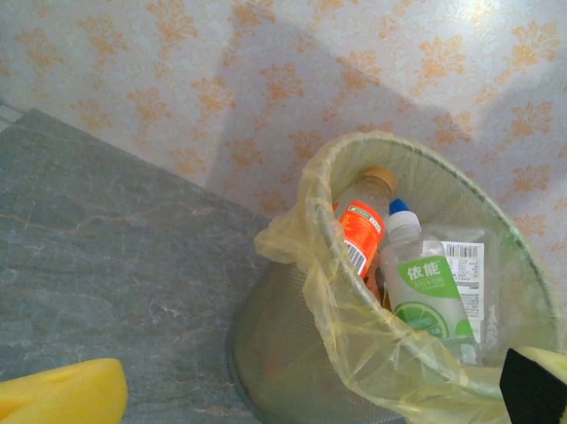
**Question:** Which way should the gripper drift, right or left, to bump into the white-capped bottle at pixel <421, 284>?
**Answer:** Right.

**Question:** To get the white-capped bottle at pixel <421, 284> centred in the shot as soon as possible, should the camera turn right or left?
**Answer:** Right.

